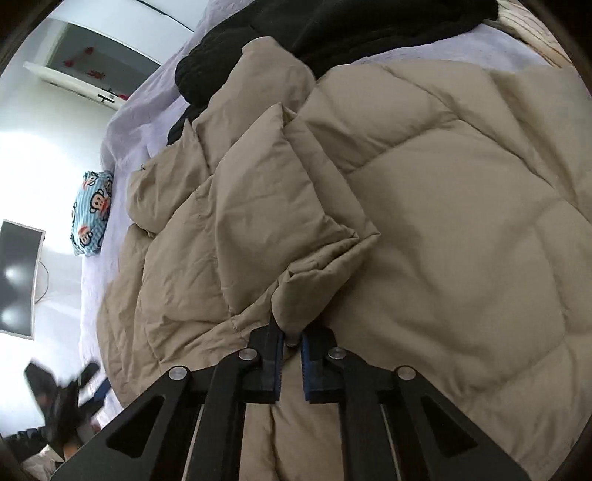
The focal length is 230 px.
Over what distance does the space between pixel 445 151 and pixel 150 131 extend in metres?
0.60

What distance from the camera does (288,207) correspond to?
100mm

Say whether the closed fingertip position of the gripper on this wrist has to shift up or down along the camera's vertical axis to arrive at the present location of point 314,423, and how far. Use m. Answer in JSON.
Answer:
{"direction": "down", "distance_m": 0.059}

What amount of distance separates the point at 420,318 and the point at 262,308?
8.1cm

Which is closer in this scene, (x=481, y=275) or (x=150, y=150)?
(x=481, y=275)

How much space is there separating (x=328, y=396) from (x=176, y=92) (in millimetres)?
701

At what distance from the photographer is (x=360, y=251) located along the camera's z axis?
0.10 meters

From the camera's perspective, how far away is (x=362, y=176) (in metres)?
0.13

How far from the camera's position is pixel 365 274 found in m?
0.11

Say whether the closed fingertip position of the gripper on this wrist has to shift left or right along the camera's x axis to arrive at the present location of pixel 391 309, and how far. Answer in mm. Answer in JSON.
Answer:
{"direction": "right", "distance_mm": 49}

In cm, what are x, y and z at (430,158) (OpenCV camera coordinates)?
(8.3, -5.5, 10.9)

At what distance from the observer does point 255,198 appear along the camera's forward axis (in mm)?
105

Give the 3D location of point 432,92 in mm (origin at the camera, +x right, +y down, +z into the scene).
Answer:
(107, -119, 115)

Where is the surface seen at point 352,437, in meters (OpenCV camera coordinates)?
(0.016, 0.048, 0.042)

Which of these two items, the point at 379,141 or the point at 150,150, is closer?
the point at 379,141

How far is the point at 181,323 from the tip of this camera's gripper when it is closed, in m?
0.08

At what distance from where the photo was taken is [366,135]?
5.06 inches

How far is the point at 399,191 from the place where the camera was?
0.370 ft

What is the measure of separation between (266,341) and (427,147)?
0.14 m

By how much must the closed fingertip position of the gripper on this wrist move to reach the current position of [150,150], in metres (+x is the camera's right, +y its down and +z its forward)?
(-0.297, -0.248, 0.251)

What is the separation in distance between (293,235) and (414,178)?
0.08 metres

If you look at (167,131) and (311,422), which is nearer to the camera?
(311,422)

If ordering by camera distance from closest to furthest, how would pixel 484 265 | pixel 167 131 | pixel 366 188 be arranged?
1. pixel 484 265
2. pixel 366 188
3. pixel 167 131

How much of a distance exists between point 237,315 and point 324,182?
0.09m

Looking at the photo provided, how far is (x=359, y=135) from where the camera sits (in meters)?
0.13

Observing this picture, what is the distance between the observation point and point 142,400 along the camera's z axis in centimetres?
5.0

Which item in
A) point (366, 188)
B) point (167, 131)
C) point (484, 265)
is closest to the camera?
point (484, 265)
